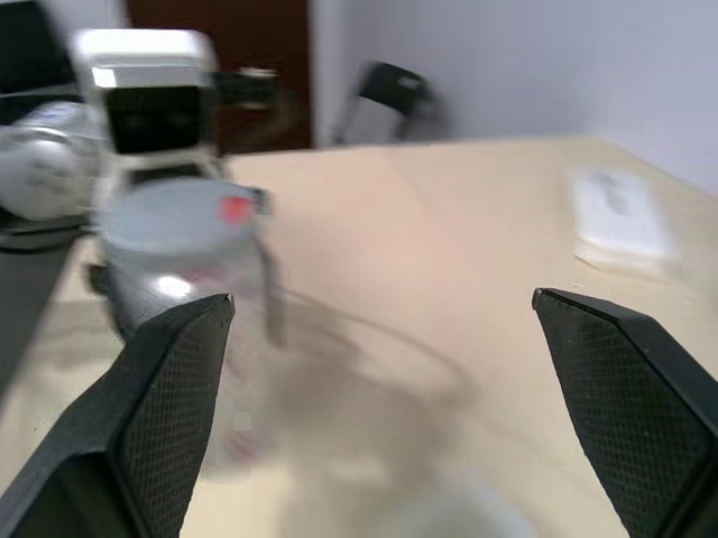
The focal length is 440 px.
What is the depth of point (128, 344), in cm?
7.1
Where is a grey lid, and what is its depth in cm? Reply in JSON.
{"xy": [173, 221], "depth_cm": 13.8}
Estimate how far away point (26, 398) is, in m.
0.298
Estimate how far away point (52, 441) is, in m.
0.056
